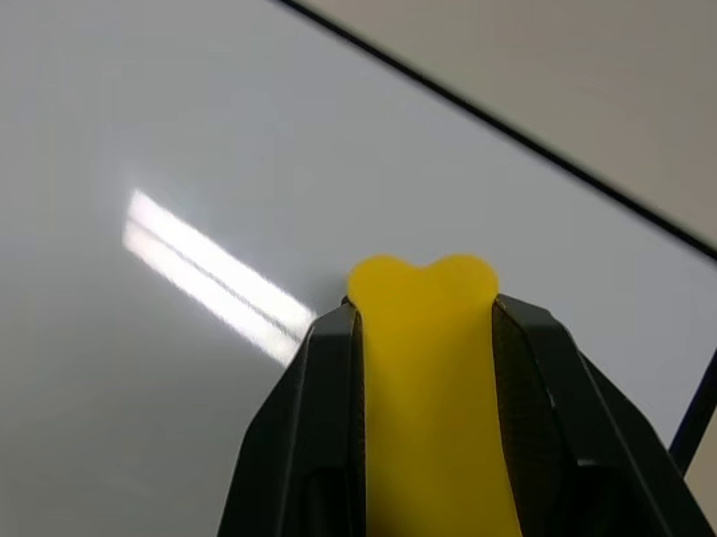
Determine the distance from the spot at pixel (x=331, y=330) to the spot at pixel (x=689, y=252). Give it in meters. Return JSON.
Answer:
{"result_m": 0.096}
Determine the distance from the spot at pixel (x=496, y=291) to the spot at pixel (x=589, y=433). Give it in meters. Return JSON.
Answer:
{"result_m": 0.041}
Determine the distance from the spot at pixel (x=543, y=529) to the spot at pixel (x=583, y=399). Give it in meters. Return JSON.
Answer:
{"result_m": 0.018}
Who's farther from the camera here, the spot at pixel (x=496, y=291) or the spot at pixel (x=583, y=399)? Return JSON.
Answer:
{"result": "spot at pixel (x=496, y=291)"}
